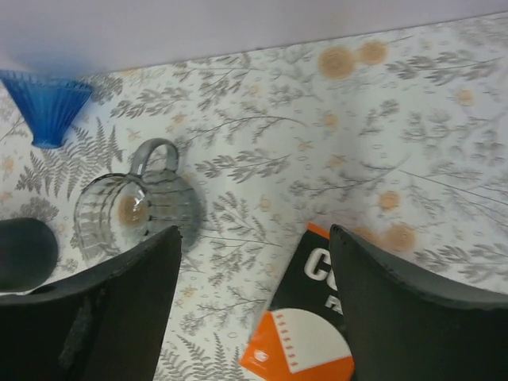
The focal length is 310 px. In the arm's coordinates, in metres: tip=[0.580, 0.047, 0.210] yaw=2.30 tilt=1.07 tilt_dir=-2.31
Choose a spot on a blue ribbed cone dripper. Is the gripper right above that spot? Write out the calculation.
Blue ribbed cone dripper: pixel (48, 101)
Going straight down, the gripper lands at: (288, 245)
Offset right in the picture ~ -0.268 m
Offset up in the picture ~ 0.167 m
Picture right, in the arm's axes = (cos(yaw), sin(yaw)) = (cos(2.30), sin(2.30)) = (-0.666, 0.746)
Picture up, in the arm's axes = (-sin(yaw), cos(yaw)) = (-0.746, -0.666)
Move = offset right * picture right + offset up * picture up = -0.268 * (-0.666, 0.746) + 0.167 * (-0.746, -0.666) = (0.054, -0.311) m
Target = tip + move = (0.580, 0.047) + (0.054, -0.311) = (0.634, -0.264) m
Length of the move = sqrt(0.054**2 + (-0.311)**2) = 0.316 m
Lined up (within 0.02 m)? 0.316 >= 0.02, so no
